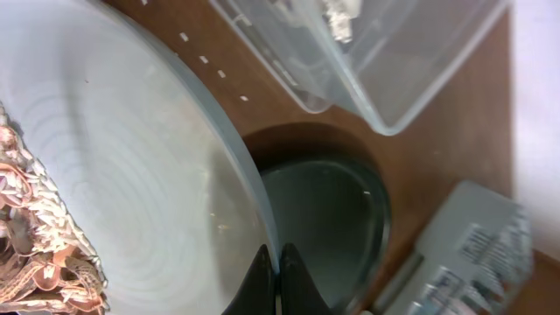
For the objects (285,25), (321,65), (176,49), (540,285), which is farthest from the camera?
(540,285)

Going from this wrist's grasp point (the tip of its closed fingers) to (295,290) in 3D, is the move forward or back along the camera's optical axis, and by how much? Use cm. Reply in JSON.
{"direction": "back", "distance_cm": 3.2}

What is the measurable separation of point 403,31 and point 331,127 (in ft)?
0.389

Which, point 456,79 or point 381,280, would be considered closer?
point 456,79

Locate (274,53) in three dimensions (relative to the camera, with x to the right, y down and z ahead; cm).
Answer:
(-0.5, -8.7, 23.5)

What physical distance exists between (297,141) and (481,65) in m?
0.337

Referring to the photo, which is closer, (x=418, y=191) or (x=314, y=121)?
(x=314, y=121)

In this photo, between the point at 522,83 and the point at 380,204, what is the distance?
0.357 metres

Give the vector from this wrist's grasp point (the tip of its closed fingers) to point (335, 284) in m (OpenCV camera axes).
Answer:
(0.086, 0.163, 0.344)

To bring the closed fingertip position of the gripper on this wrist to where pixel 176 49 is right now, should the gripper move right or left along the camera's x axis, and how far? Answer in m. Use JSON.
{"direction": "left", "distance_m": 0.073}

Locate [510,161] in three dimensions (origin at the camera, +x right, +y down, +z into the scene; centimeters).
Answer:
(52.6, 0.7, 64.3)

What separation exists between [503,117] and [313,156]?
45.9cm

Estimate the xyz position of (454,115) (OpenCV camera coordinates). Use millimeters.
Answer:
(269, -67, 436)

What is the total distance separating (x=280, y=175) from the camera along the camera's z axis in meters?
0.288

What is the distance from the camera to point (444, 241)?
521mm

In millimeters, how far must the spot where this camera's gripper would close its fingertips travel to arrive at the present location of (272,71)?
184

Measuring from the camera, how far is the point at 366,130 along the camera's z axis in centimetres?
34.1

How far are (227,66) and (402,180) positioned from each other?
0.322 meters

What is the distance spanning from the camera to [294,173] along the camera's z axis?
30.2 cm

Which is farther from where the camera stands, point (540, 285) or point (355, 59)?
point (540, 285)

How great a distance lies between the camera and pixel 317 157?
306mm

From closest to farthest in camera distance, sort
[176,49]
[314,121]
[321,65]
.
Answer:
1. [176,49]
2. [321,65]
3. [314,121]

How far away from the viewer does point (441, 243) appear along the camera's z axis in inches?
20.59

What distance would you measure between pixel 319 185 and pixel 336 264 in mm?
158

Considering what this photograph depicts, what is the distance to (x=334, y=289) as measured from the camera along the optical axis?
0.442 meters

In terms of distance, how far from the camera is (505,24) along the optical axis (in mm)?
416

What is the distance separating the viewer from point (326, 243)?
15.14 inches
